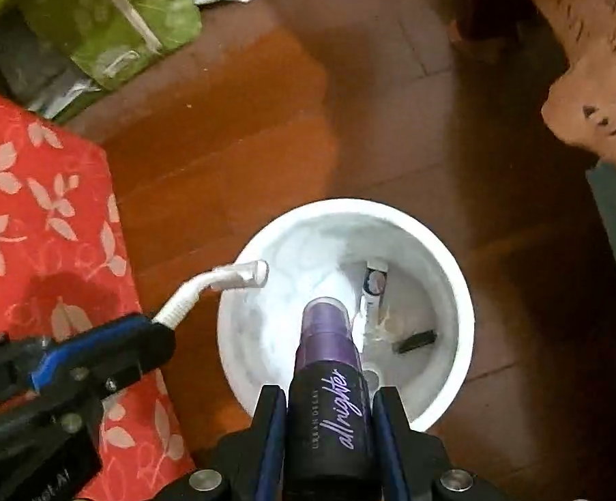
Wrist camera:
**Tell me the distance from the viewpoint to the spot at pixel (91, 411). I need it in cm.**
About 10.6 centimeters.

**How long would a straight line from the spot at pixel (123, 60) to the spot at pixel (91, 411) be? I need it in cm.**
They're about 61.3 centimeters apart.

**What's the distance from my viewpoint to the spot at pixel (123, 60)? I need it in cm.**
I'd estimate 56.1 centimeters.

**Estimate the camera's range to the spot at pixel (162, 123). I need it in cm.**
Depth: 57.5 centimeters.

